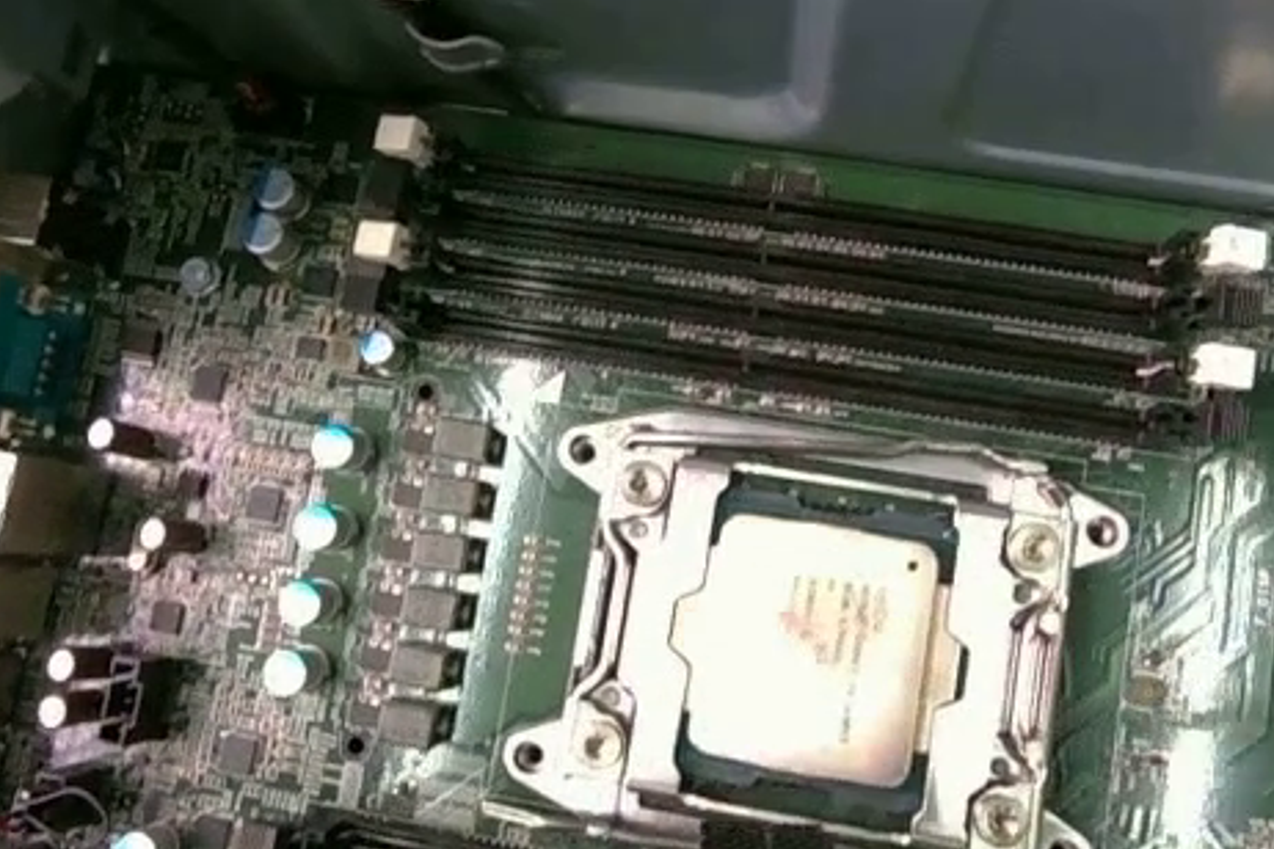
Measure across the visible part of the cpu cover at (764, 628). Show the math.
Actual size: about 8.3 cm
Endpoints: (581, 597), (1057, 679)
Size in the image = sqrt((1057 - 581)^2 + (679 - 597)^2) = 483 px
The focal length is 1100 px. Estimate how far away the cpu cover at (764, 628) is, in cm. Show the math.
Distance = focal length * actual size / size in the image = 1100 * 8.3 / 483 = 18.9 cm
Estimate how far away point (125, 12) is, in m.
0.192
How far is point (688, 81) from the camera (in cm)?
20.0
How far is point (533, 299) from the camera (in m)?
0.207
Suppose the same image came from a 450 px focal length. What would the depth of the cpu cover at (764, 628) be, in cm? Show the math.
Distance = focal length * actual size / size in the image = 450 * 8.3 / 483 = 7.7 cm
